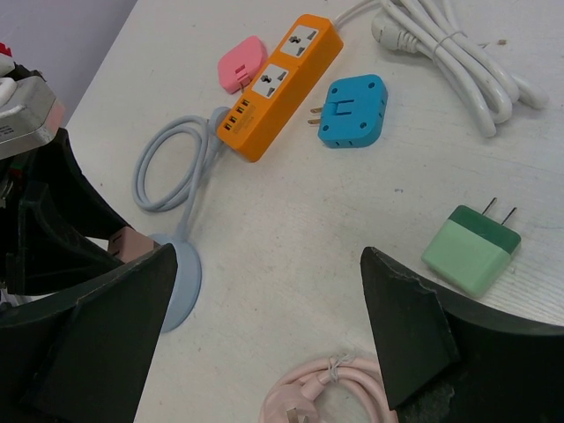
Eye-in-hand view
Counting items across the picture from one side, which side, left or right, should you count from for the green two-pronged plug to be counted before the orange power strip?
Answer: Right.
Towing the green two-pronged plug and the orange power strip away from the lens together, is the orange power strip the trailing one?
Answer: No.
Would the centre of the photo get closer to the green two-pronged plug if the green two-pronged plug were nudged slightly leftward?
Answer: Yes.
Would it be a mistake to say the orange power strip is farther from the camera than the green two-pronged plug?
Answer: No.
